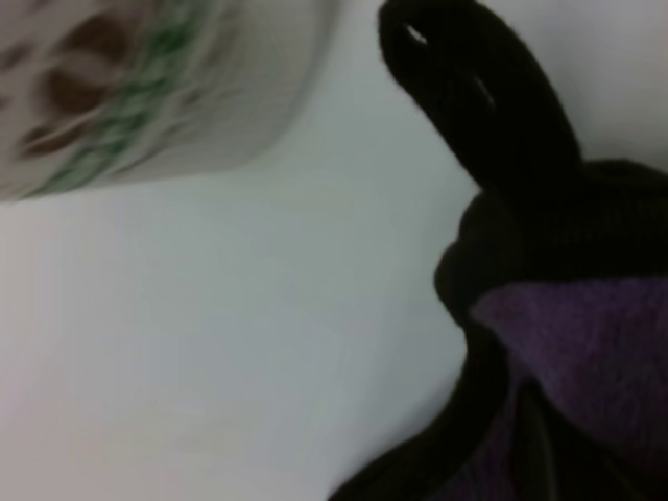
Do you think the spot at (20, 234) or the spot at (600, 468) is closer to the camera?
the spot at (600, 468)
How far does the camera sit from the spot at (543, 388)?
about 11.5 cm
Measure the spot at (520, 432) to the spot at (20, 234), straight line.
about 14.0 cm
